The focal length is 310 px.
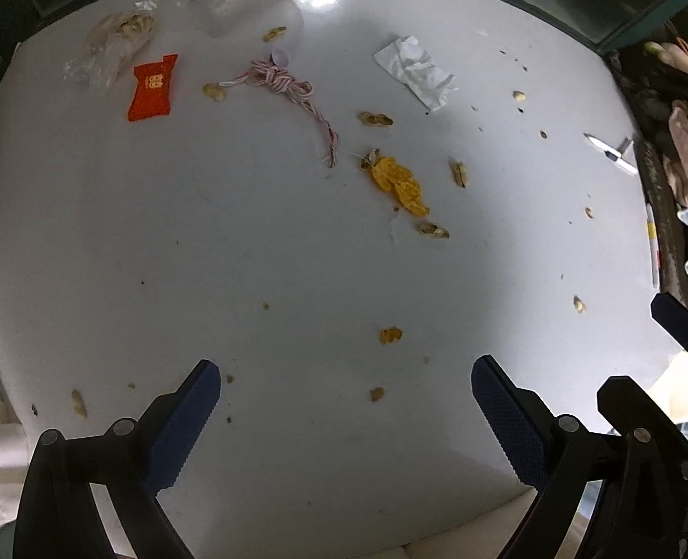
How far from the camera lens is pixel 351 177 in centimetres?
26.1

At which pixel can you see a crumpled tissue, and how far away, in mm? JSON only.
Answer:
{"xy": [415, 71], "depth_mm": 288}

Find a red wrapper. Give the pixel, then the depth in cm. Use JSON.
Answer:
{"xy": [153, 87], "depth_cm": 21.2}

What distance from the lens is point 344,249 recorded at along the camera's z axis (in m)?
0.25

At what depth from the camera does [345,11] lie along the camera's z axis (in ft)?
0.94

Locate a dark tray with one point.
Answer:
(670, 228)

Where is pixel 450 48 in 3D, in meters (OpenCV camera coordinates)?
(0.141, -0.306, 0.307)

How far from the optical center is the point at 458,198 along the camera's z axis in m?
0.28

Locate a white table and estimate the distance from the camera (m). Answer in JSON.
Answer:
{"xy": [196, 228], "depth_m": 0.233}

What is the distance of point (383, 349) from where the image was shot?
249mm

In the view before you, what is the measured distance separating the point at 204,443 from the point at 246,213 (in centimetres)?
19.7

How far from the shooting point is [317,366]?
239mm

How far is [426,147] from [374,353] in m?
0.20

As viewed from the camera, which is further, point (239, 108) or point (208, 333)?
point (239, 108)

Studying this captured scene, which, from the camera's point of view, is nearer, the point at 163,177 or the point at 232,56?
the point at 163,177

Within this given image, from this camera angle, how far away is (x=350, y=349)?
245mm

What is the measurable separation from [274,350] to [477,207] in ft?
0.76

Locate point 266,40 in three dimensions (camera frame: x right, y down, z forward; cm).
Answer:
(-8.7, -26.6, 26.2)

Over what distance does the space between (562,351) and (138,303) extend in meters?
0.43

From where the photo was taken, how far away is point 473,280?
0.889ft

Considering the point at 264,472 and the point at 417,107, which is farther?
the point at 417,107

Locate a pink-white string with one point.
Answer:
(293,91)
